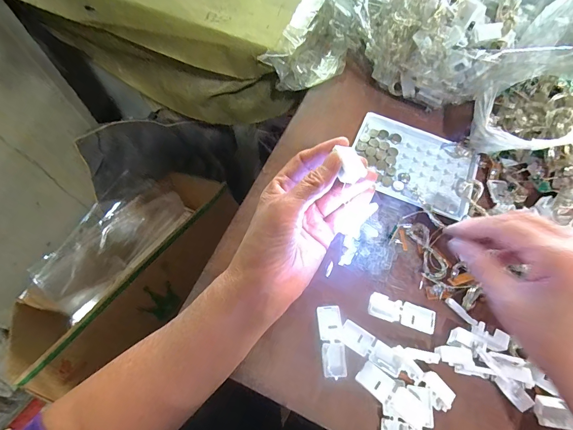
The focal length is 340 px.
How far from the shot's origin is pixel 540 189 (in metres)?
0.329

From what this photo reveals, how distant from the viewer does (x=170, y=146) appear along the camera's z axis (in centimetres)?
82.0

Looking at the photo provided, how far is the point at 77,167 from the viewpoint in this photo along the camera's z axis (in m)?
0.767

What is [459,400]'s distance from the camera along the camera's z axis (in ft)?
0.876

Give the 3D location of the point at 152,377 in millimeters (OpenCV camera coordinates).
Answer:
(-93, 112, 232)

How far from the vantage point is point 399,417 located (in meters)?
0.257

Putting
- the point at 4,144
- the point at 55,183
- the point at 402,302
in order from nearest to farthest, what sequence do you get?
the point at 402,302 < the point at 4,144 < the point at 55,183

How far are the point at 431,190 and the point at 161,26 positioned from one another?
385 mm

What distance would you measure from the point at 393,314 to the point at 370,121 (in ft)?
0.707

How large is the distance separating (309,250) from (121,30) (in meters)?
0.429

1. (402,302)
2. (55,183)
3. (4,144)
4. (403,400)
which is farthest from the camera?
(55,183)

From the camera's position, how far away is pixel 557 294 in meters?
0.194

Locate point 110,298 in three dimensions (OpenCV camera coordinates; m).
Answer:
(-0.269, 0.127, 0.515)

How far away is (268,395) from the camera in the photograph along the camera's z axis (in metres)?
0.270

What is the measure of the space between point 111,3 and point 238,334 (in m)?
0.459

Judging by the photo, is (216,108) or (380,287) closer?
(380,287)

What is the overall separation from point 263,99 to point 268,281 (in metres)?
0.348

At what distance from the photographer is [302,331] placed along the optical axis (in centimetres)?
28.7

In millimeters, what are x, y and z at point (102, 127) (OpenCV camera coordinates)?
(-415, -197, 759)

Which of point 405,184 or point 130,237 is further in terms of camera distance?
point 130,237

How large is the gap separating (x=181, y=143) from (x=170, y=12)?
43.2cm

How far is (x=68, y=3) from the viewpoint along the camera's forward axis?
47.9 centimetres

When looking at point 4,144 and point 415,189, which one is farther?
point 4,144
